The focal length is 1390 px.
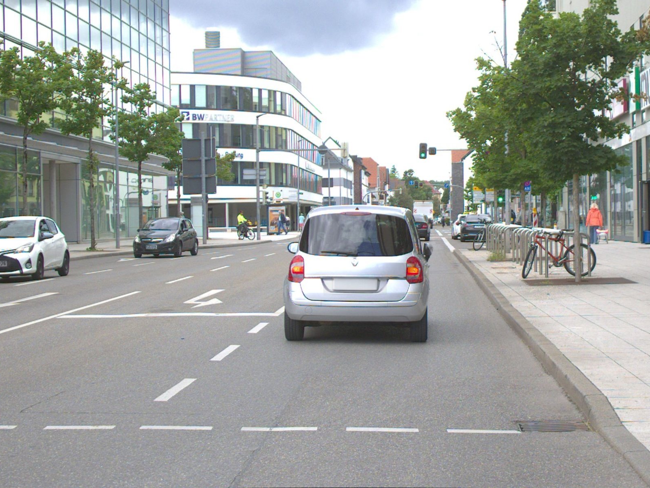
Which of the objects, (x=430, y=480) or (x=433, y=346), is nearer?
(x=430, y=480)

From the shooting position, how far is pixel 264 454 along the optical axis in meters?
8.60

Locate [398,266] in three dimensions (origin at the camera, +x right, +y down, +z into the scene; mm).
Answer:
(801, 239, 15130)

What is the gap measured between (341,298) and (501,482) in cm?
738

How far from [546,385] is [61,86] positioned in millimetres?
35461

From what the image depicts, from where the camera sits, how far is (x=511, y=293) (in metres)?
22.6

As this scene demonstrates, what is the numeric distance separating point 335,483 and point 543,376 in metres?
5.23

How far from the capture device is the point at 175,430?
9.52m

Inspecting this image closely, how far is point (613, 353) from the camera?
43.9 ft

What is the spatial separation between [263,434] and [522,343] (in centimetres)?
684

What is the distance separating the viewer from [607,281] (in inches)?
995

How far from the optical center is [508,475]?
315 inches

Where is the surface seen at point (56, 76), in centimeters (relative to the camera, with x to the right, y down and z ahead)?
(-869, -536, 4508)

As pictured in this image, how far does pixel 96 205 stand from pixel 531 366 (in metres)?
58.3

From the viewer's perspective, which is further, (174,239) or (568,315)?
(174,239)

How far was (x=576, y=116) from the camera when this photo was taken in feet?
83.1

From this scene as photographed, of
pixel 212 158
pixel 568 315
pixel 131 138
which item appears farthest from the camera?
pixel 212 158

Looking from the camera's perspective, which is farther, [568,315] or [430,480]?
[568,315]

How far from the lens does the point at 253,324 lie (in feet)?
57.8

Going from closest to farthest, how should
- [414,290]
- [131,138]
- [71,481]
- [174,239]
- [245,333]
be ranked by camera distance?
[71,481] < [414,290] < [245,333] < [174,239] < [131,138]

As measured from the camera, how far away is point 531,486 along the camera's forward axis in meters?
7.64

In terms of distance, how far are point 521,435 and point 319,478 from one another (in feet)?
6.61

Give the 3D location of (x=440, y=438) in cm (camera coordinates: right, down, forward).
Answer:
(76, 128, 919)
